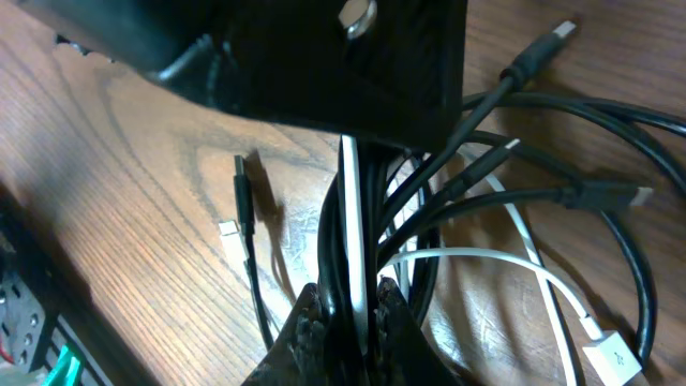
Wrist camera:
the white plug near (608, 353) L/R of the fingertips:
right
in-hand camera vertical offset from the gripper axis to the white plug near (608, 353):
2.8 centimetres down
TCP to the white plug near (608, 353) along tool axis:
1.3 centimetres
